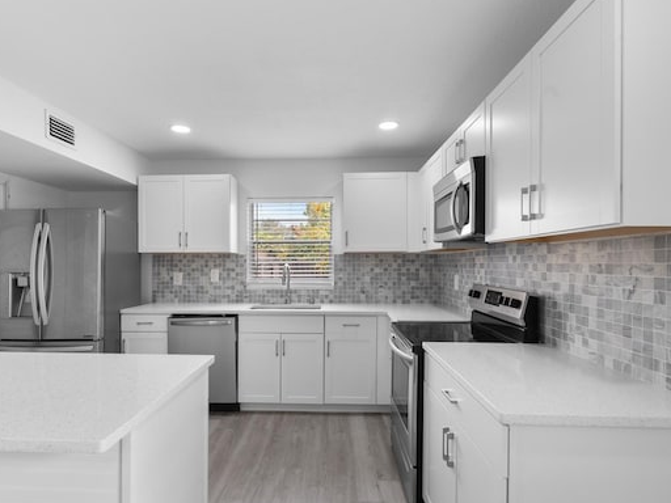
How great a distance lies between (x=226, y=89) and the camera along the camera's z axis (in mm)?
2313

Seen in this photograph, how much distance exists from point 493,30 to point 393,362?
6.05 feet

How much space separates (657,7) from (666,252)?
71 centimetres

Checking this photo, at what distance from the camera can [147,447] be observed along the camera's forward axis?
1.09 metres

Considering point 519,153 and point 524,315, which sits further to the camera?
point 524,315

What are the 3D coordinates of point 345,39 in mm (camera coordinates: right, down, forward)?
(40, -944, 1804)

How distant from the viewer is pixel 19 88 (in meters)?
2.20

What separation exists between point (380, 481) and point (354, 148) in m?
2.58

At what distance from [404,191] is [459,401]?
7.81ft

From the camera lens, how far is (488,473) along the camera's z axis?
1.23m

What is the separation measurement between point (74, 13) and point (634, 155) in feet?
6.59

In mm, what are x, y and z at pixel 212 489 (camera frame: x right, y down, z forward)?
(-685, 1322, 2218)

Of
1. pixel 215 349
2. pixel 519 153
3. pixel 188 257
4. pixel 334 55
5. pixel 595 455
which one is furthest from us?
pixel 188 257

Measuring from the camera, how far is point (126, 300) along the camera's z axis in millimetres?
3467

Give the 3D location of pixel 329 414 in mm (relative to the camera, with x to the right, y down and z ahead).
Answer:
(-57, 1363, 3381)

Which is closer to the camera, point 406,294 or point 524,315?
point 524,315

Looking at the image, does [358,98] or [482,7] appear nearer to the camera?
[482,7]

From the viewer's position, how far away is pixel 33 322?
9.50 ft

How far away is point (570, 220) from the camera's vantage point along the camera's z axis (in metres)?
1.24

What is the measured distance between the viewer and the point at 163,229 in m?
3.59

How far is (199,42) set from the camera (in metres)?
1.80

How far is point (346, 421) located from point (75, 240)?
2.53 m

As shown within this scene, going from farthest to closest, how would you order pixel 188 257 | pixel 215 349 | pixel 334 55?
pixel 188 257, pixel 215 349, pixel 334 55
